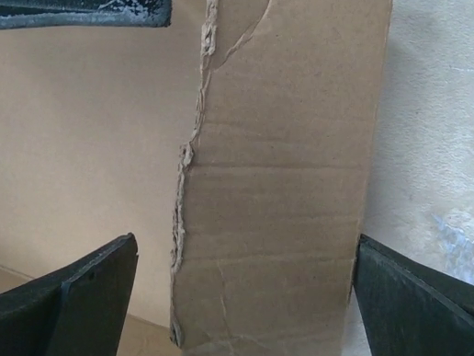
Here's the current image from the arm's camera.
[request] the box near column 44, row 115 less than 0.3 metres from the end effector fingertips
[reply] Yep.
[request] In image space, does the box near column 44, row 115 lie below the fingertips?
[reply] Nope.
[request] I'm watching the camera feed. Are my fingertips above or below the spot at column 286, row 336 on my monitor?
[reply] Above.
